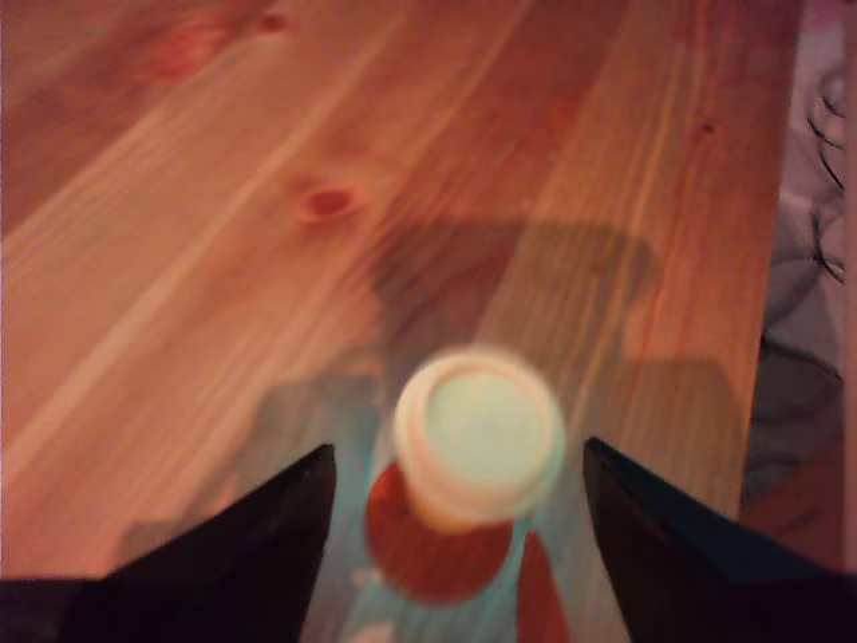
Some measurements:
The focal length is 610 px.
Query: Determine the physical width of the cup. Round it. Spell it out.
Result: four centimetres
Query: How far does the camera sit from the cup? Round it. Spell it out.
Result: thirteen centimetres
